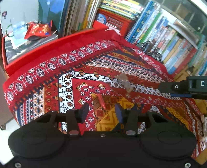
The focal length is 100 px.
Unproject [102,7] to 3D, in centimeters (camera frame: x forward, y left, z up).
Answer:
(43.8, 0.2, 42.8)

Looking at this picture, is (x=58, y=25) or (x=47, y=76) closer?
(x=47, y=76)

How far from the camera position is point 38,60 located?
247 millimetres

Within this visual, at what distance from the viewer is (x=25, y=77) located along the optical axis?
0.677 ft

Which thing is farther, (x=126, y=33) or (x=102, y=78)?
(x=126, y=33)

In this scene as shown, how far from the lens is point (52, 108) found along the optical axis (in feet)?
0.681

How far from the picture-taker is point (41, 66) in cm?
24.2

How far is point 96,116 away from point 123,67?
219 millimetres

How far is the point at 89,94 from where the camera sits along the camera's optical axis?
0.259 m

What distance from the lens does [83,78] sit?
276 mm

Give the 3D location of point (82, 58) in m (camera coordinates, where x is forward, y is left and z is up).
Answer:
(0.328, 0.073, 0.080)

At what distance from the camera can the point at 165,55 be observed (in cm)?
45.4

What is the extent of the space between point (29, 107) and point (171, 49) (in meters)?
0.655

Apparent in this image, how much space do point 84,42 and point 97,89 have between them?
0.209 metres

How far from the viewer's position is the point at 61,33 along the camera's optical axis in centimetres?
35.3

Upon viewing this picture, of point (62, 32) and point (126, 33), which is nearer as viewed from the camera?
point (62, 32)

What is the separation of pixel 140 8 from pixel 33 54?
1.642 feet

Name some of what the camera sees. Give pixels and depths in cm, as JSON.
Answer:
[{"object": "patterned cloth", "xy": [54, 67], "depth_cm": 26.3}]
